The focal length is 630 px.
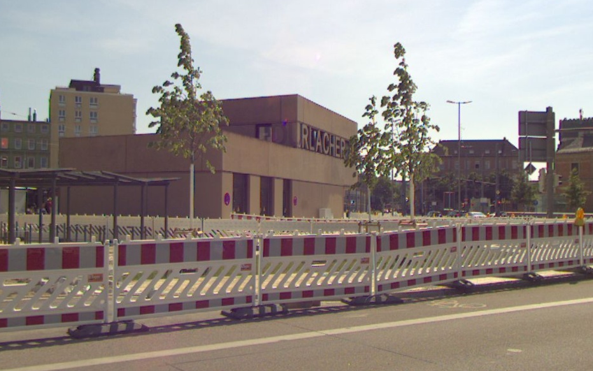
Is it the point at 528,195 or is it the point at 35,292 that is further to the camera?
the point at 528,195

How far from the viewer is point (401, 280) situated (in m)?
10.6

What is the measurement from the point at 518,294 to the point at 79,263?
7.01 metres

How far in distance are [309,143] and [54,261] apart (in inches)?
1230

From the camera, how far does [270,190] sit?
32324 mm

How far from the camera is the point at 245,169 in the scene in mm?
29605

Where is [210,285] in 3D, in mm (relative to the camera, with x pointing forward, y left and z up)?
(10359, 1448, -1602)

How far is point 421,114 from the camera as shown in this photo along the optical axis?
1766cm

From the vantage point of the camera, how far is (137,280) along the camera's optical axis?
1166cm

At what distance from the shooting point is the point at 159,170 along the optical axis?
27871 millimetres

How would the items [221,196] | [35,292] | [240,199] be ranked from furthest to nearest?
[240,199], [221,196], [35,292]

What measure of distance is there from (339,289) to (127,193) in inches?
810

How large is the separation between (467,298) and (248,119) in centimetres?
2778

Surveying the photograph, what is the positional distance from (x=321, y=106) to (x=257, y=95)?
5.53m

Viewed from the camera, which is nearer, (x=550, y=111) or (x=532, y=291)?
(x=532, y=291)

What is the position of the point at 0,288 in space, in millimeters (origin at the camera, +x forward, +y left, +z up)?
(11855, 5802, -1928)

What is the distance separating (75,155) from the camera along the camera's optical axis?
29601mm

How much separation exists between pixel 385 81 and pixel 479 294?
8.81 metres

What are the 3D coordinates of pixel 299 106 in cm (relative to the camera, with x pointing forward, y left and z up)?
(3634, -10, 437)

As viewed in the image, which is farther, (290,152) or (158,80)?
(290,152)

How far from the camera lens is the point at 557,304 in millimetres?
9426

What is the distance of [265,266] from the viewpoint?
1504 cm

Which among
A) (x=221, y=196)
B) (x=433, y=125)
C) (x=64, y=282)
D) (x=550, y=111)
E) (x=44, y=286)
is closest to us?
(x=64, y=282)
